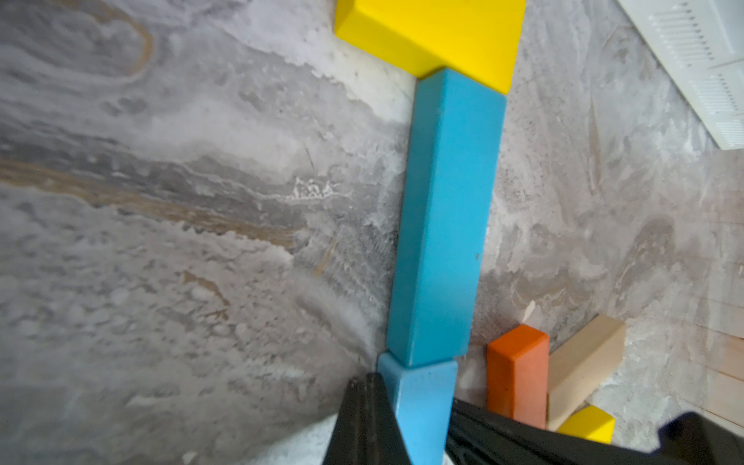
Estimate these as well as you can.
**Question:** Between the tan block at pixel (585, 360) and the light blue block at pixel (458, 109), which is at greater depth?
**Answer:** the tan block

**Question:** Can I get the width of the light blue block at pixel (458, 109)?
**Answer:** approximately 30 mm

**Question:** How much distance separates the camera from the teal block at pixel (419, 388)?
**Answer:** approximately 89 mm

**Question:** What depth would a depth sensor at the camera report for the yellow block at pixel (427, 36)?
**Answer:** approximately 70 mm

